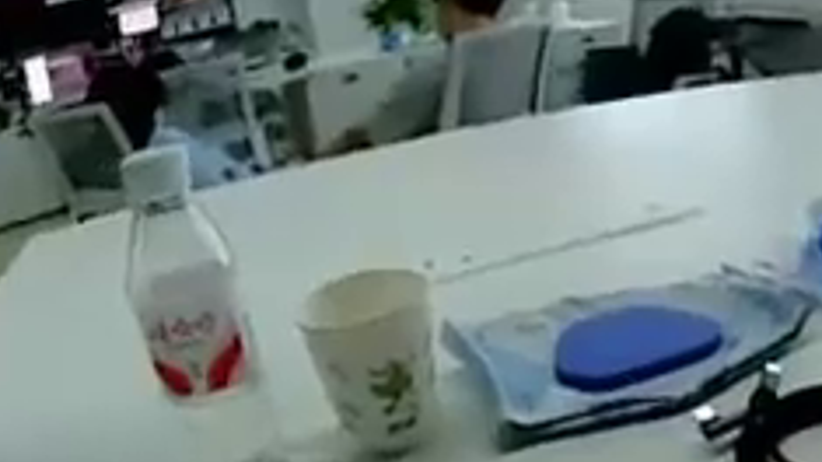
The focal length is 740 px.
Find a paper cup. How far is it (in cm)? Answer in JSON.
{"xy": [369, 327], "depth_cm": 34.9}
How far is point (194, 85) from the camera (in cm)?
301.2
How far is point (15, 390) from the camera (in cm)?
52.7
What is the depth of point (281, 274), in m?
0.676
